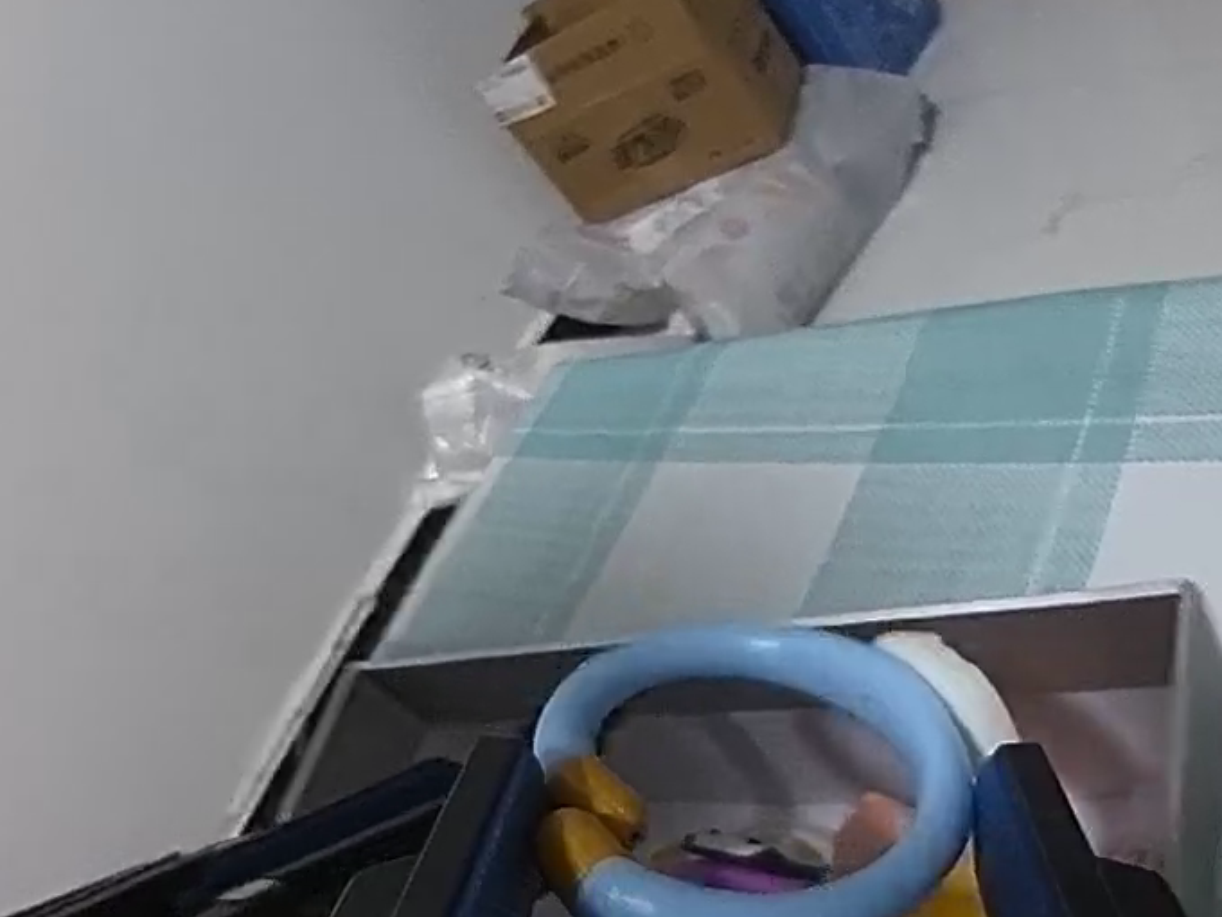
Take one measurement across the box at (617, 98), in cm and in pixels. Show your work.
Physical size ≈ 28.9 cm
Endpoints: (530, 156), (761, 5)
Apparent size = sqrt((761 - 530)^2 + (156 - 5)^2) = 276 px
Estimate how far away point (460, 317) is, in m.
1.156
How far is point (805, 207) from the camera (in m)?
1.063
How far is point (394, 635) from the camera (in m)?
0.346
